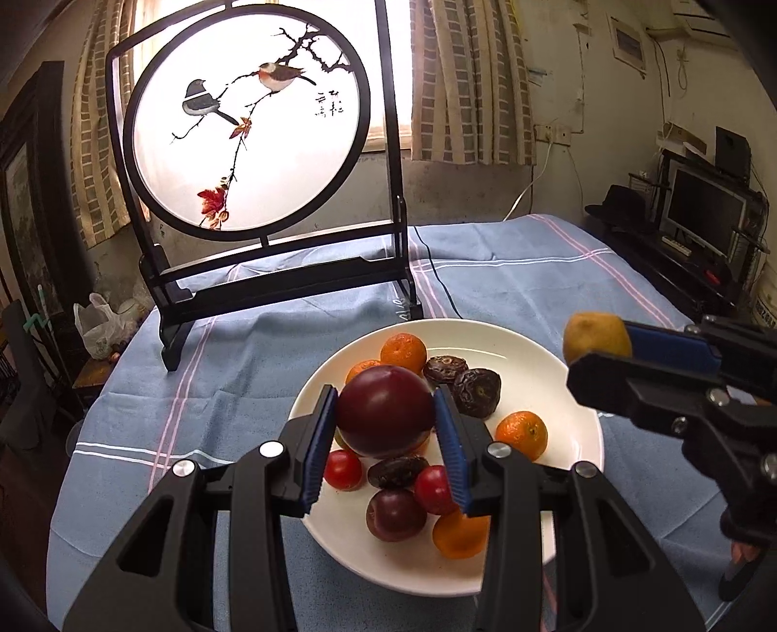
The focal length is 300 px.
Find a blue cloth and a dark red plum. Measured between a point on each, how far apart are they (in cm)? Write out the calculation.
Blue cloth: at (510, 282), depth: about 42.2 cm
Dark red plum: at (385, 411), depth: about 10.3 cm
Gap in the image plane: about 21.1 cm
Depth gap = 42.2 - 10.3 = 31.9 cm
Straight-line distance = sqrt(gap in the image plane^2 + depth gap^2) = sqrt(21.1^2 + 31.9^2) = 38.2 cm
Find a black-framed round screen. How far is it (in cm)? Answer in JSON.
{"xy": [244, 131], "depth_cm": 25.7}
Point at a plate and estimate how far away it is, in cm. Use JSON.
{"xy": [534, 380], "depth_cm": 25.7}
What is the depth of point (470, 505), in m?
0.064
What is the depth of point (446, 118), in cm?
72.4
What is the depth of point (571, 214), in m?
1.049
